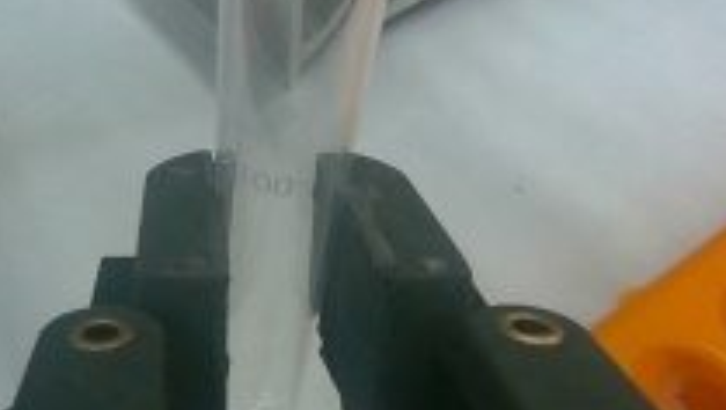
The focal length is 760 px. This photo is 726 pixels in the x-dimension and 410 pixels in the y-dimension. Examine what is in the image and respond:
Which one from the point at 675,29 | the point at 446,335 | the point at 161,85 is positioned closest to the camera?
the point at 446,335

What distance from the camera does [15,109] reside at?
233 mm

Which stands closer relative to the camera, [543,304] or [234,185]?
[234,185]

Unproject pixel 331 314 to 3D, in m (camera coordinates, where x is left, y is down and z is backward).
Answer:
(0.004, 0.013, -0.094)

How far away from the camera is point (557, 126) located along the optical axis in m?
0.241

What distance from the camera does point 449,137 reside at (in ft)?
0.774

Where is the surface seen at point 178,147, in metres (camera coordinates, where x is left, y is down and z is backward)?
(0.057, -0.018, -0.227)

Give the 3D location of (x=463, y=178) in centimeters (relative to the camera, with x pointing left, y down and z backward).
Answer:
(-2.7, -0.7, -22.5)

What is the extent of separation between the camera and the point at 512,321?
0.256ft

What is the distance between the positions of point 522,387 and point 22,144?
0.200m

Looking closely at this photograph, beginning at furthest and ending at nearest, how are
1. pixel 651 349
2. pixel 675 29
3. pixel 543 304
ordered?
1. pixel 675 29
2. pixel 543 304
3. pixel 651 349

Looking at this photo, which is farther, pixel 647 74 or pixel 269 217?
pixel 647 74

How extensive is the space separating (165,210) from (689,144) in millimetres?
192

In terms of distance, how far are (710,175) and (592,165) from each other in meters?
0.031

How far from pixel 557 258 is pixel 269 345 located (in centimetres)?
12.5

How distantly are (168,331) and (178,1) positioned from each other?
0.729 feet

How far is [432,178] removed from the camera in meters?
0.224

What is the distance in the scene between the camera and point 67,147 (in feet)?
0.735

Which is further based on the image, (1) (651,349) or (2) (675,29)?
(2) (675,29)

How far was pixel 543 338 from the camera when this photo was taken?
76 millimetres

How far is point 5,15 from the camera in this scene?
0.866 feet

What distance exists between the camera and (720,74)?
0.259 meters

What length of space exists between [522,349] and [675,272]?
8.5cm
